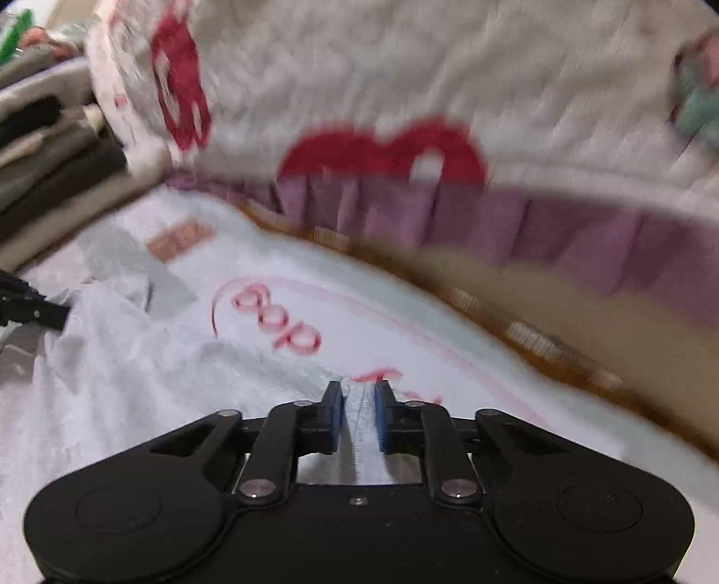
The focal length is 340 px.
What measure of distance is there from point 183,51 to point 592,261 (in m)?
0.46

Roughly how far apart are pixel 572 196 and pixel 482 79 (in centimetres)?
7.6

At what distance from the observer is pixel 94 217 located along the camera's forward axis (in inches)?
14.88

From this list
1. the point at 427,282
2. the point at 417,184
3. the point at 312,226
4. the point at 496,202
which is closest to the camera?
the point at 496,202

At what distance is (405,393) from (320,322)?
0.08m

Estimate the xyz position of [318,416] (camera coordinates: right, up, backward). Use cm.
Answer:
(-1.2, -3.7, -9.5)

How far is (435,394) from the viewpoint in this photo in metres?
0.17

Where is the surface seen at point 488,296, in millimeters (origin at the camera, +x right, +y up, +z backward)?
(86, -2, -217)

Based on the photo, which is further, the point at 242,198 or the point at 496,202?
the point at 242,198

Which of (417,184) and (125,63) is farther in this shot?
(125,63)

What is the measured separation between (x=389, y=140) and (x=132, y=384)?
0.21 m

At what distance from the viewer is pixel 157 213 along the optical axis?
1.190 feet

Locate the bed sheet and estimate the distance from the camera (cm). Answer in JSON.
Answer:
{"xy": [270, 324], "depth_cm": 22.0}

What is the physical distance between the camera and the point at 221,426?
0.257ft

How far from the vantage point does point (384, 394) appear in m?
0.11

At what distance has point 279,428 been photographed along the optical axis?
3.10 inches

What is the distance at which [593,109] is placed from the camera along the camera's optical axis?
0.11 meters

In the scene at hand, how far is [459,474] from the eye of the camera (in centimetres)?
5.9
